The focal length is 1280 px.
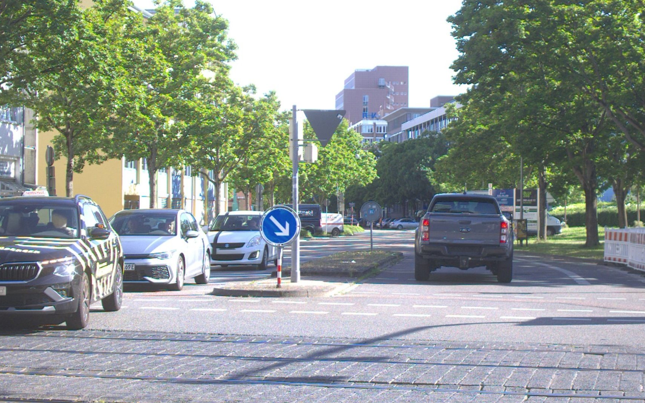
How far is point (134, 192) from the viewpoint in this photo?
76.9 metres

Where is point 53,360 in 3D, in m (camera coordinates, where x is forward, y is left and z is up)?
(11.43, 2.39, -1.41)

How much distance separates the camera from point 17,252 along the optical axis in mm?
14071

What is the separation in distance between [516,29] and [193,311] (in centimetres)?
2406

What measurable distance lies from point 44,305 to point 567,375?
5.95 meters

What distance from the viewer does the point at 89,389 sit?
9594 mm

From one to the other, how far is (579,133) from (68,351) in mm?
42359

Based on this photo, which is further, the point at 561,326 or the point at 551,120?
the point at 551,120

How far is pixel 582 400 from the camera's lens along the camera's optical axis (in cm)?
946

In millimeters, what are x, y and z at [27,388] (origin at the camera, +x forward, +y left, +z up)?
(9643, 2213, -1394)

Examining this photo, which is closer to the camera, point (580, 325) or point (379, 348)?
point (379, 348)

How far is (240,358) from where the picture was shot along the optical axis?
11827 mm

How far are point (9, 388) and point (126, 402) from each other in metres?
1.19

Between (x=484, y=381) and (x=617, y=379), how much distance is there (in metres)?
1.16

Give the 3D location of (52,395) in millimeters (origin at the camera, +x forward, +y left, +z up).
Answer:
(9311, 1961, -1398)

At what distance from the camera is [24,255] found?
1390 centimetres

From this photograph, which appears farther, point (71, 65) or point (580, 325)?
point (71, 65)

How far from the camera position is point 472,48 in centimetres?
5270

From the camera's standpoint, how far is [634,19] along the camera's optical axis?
4210cm

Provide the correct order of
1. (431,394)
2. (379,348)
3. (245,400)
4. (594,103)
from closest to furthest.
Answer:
(245,400)
(431,394)
(379,348)
(594,103)

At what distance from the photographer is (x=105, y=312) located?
16957 millimetres

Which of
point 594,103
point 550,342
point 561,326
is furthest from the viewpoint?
point 594,103

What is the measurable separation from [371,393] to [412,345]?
3613mm
